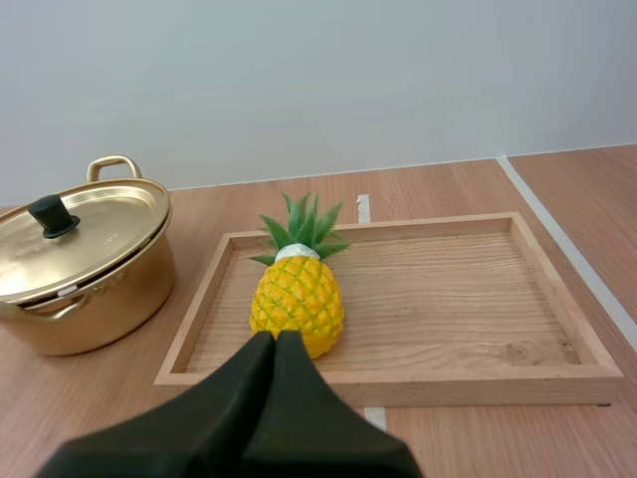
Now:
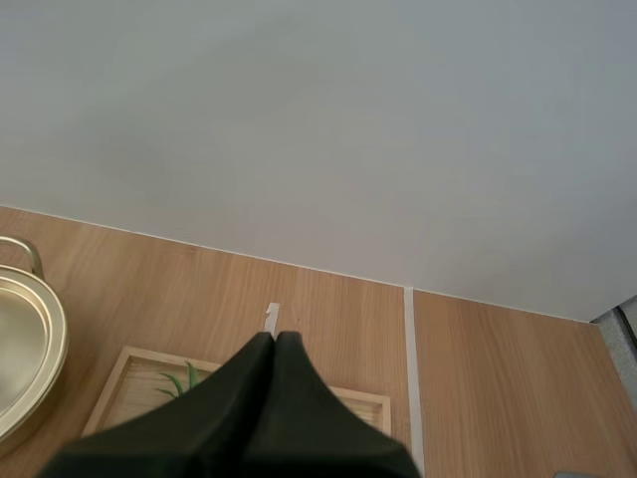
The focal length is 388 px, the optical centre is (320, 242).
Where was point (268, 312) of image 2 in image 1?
[358, 201]
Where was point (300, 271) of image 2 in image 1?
[381, 172]
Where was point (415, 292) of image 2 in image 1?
[510, 158]
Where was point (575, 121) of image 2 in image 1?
out of view
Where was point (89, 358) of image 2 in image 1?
[194, 262]
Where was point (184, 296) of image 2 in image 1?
[273, 209]
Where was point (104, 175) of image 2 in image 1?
[184, 119]
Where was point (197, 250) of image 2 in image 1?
[278, 182]
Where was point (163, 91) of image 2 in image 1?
out of view
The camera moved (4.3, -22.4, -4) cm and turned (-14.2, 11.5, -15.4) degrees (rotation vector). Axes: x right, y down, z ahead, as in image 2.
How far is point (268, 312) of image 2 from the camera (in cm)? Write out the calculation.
Same point in image 1: (358, 201)
Lens distortion: small
Without the rotation = (358, 201) rotated by (14.2, -11.5, 15.4) degrees = (304, 102)
Parallax in y = 102 − 312 = -210 px
Pixels from centre = 102 − 242 = -140 px
Depth = (focal length × move down − pixels from centre × move ahead) / parallax = (388 × (-22.4) − (-140) × (-4)) / (-210) = (-8691.2 − 560) / (-210) = -9251.2 / (-210) = 44.1 cm
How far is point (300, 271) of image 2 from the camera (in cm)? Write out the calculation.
Same point in image 1: (381, 172)
Lens distortion: small
Without the rotation = (381, 172) rotated by (14.2, -11.5, 15.4) degrees = (336, 79)
Parallax in y = 79 − 271 = -192 px
Pixels from centre = 79 − 242 = -163 px
Depth = (focal length × move down − pixels from centre × move ahead) / parallax = (388 × (-22.4) − (-163) × (-4)) / (-192) = (-8691.2 − 652) / (-192) = -9343.2 / (-192) = 48.7 cm
